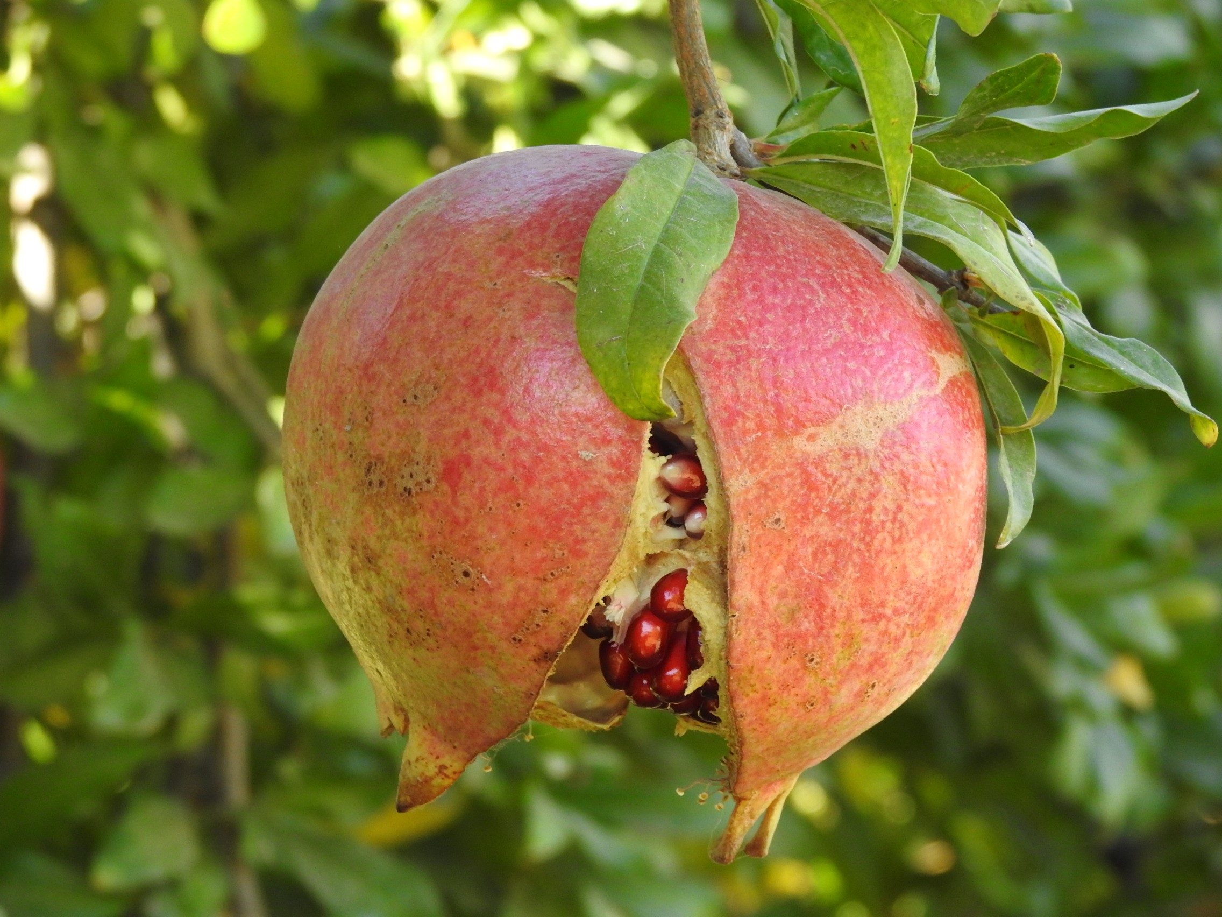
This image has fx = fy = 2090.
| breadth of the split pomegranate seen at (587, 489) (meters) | 0.10 |
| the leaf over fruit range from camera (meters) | 0.28 |
